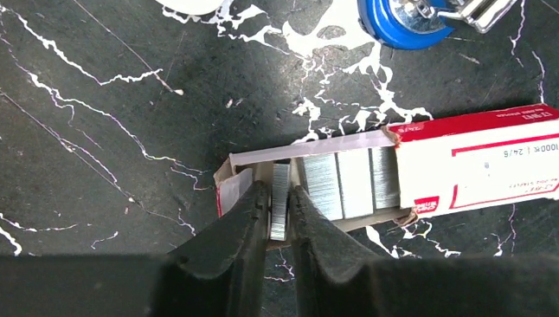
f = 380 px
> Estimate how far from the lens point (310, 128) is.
14.2 centimetres
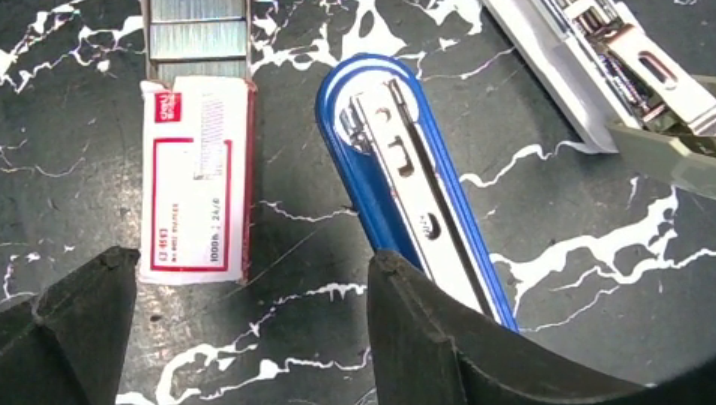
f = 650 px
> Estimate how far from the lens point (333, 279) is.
23.1 centimetres
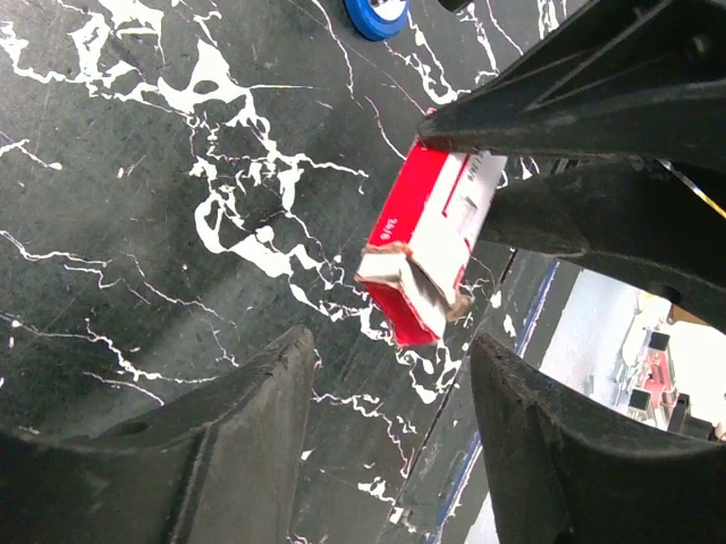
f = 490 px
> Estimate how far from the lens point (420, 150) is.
16.1 centimetres
